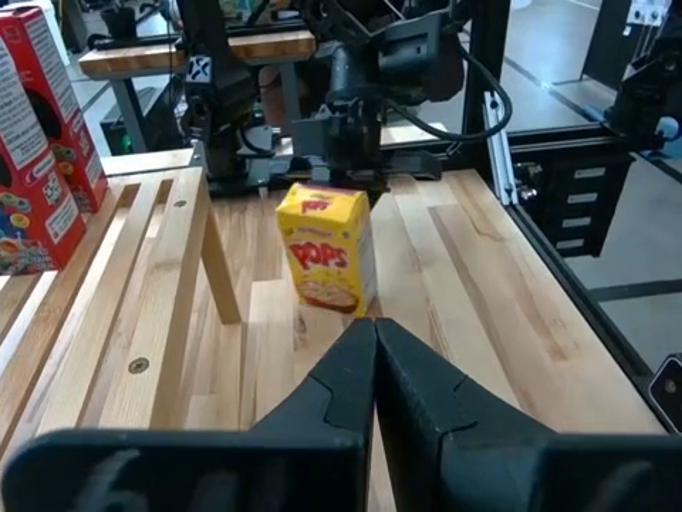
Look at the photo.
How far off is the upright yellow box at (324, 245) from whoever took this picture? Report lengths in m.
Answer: about 0.41m
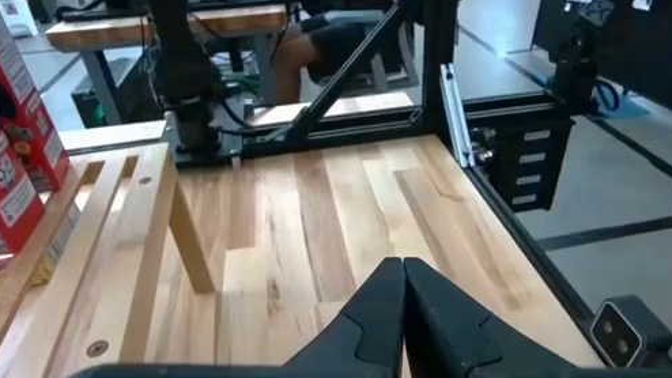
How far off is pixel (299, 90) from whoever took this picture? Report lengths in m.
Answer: about 1.97m
